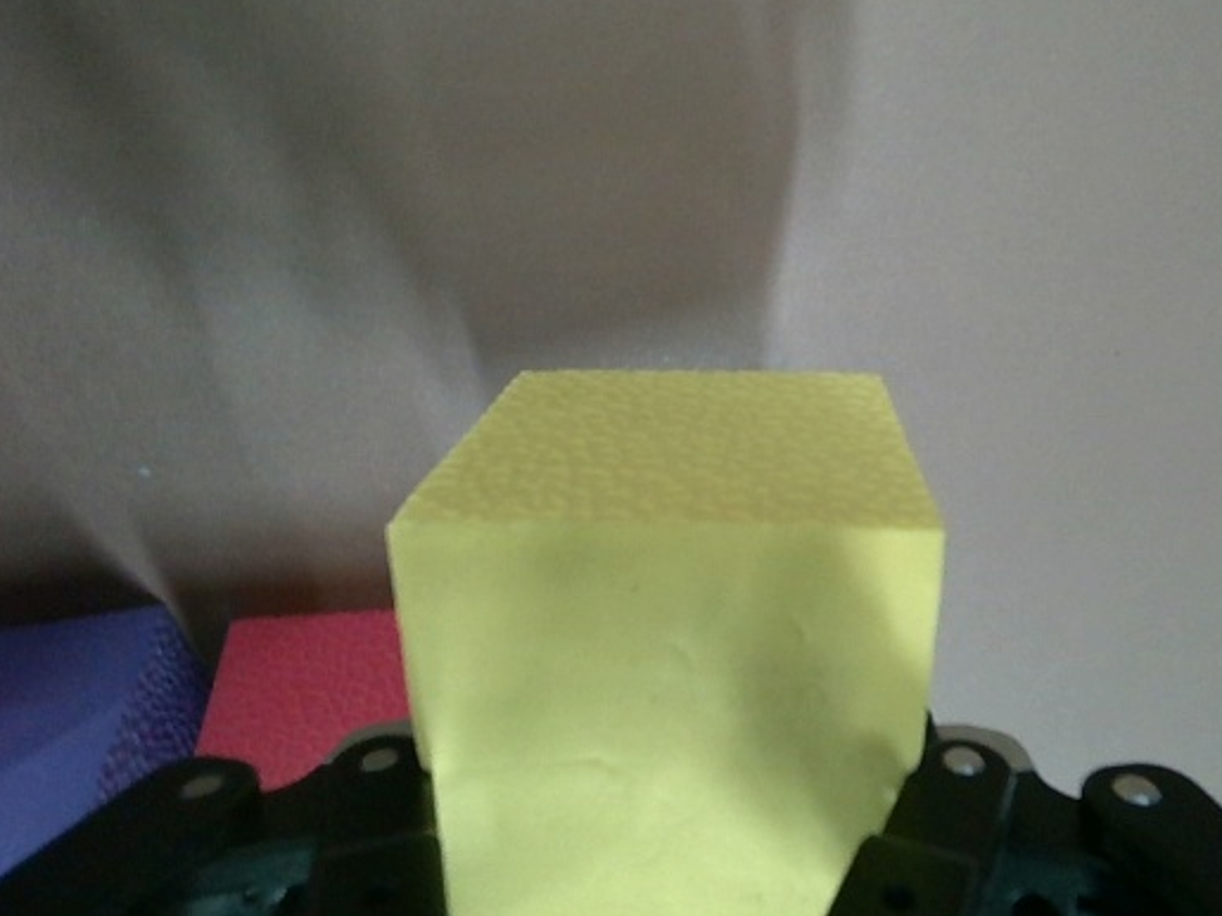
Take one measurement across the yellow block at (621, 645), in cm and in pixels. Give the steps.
True span ≈ 5.9 cm
Endpoints: (404, 645), (931, 645)
Span in the image = 931 − 404 = 527 px
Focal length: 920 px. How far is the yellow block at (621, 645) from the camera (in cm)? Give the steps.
Depth = focal length × true span / span in the image = 920 × 5.9 / 527 = 10.3 cm
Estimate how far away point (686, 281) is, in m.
0.187
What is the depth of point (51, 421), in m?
0.176
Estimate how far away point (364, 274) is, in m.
0.172
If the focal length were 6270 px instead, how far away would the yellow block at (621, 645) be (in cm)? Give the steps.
Depth = focal length × true span / span in the image = 6270 × 5.9 / 527 = 70.2 cm
